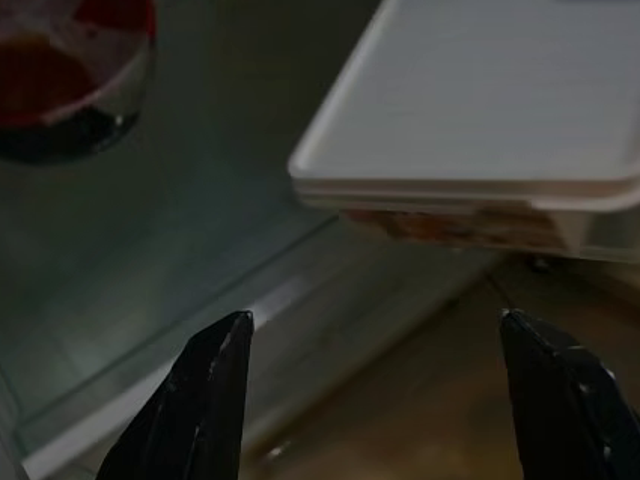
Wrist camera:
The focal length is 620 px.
measured depth of pixel (589, 381) = 7.9 centimeters.
pixel (277, 252) to pixel (538, 205) depth separation = 21.5 centimeters.
3D dist pixel (262, 413) to pixel (538, 205) = 50.7 centimeters.
camera depth of pixel (303, 258) = 40.4 centimeters.
pixel (262, 413) distance to camera = 64.8 centimeters.
pixel (589, 381) / pixel (53, 60) distance = 35.0 centimeters.
pixel (104, 103) depth estimate = 30.9 centimeters.
3D distance between pixel (104, 103) and pixel (277, 252) = 15.2 centimeters.
